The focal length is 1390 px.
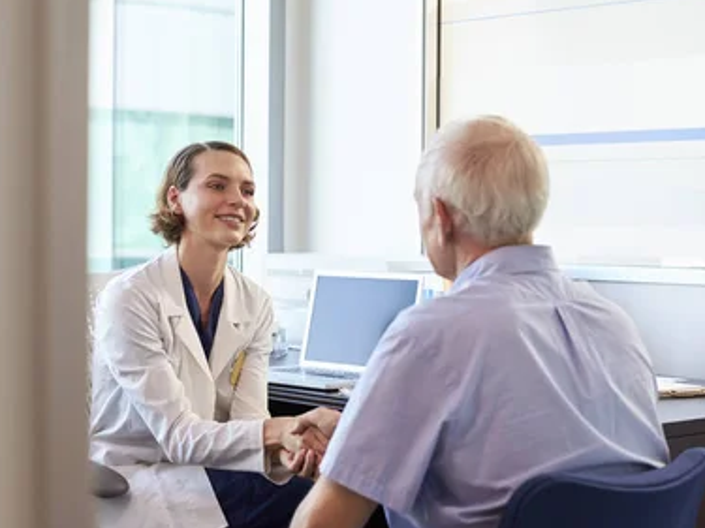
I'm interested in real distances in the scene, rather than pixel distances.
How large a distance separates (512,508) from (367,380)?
12.1 inches

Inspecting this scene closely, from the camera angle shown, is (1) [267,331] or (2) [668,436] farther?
(1) [267,331]

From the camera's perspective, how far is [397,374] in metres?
2.04

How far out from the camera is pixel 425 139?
465 cm

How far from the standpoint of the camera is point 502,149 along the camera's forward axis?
2.27 m

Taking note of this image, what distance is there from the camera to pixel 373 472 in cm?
203

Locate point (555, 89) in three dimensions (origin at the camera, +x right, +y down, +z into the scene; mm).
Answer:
(618, -532, 4202)

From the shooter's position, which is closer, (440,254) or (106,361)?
(440,254)

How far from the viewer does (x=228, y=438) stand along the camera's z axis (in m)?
3.00

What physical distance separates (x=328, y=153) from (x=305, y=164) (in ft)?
0.43

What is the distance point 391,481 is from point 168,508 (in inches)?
45.4

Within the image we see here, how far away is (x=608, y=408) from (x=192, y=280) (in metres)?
1.49

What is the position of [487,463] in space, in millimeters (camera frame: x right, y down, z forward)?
(200, 294, 2042)

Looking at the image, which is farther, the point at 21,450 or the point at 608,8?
the point at 608,8

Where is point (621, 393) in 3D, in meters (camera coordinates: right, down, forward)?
(0.42, 0.20, 2.16)

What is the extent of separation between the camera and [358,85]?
4886 millimetres

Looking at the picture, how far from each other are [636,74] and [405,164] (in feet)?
3.32

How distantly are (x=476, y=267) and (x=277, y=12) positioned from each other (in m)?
3.10

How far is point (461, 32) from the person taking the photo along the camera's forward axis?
4.52m

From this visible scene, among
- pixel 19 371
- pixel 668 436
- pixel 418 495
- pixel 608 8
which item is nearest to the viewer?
pixel 19 371

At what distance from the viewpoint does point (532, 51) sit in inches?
168

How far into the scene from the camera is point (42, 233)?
4.19 feet

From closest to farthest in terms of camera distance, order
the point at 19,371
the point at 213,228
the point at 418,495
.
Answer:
the point at 19,371 < the point at 418,495 < the point at 213,228
